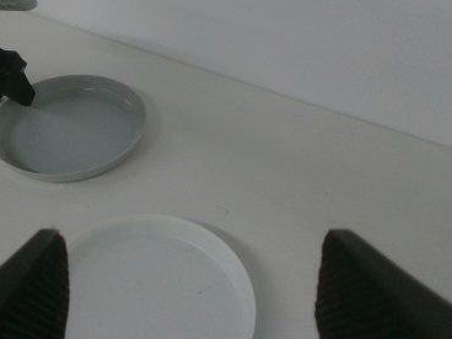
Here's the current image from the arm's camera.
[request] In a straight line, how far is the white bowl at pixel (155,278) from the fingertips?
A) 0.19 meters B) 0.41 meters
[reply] B)
